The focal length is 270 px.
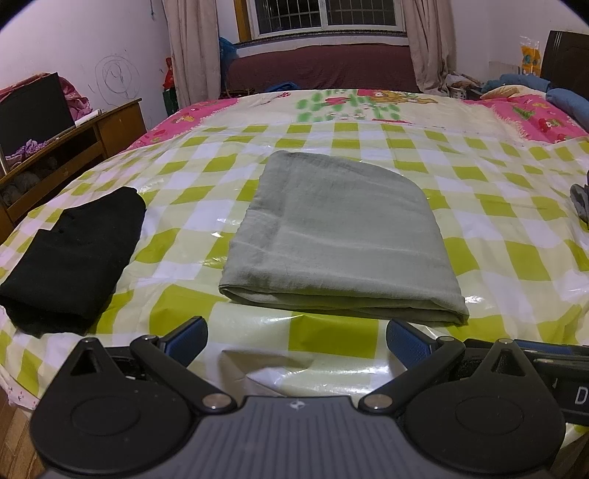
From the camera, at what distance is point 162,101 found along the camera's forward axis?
5.900ft

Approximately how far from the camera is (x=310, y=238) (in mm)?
227

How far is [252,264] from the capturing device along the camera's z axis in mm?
198

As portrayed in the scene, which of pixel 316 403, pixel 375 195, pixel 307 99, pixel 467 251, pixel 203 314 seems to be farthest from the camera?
pixel 307 99

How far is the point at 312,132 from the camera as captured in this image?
573 millimetres

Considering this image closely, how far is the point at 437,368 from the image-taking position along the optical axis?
72 millimetres

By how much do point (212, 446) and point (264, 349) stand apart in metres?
0.124

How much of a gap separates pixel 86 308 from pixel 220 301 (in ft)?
0.499

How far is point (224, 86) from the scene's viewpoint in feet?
6.063

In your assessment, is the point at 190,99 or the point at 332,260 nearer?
the point at 332,260

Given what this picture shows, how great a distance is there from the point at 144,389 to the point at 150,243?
0.298 m

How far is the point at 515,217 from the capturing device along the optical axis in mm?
278

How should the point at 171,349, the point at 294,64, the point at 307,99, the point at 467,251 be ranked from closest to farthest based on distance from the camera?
the point at 171,349 < the point at 467,251 < the point at 307,99 < the point at 294,64

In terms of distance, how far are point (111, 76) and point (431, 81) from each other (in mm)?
2270

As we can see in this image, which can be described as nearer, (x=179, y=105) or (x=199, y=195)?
(x=199, y=195)

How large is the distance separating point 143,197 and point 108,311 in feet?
0.852

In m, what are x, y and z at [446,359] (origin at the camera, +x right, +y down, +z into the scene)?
(0.049, 0.034, 0.076)

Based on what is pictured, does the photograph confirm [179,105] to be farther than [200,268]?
Yes

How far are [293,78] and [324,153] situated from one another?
1.703 m

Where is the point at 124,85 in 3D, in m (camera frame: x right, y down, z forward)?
(-1.219, -1.198, 1.366)

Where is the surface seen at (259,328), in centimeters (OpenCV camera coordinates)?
(-2.5, 4.8, 17.5)

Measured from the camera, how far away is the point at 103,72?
114.7 centimetres

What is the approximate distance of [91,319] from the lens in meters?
0.212
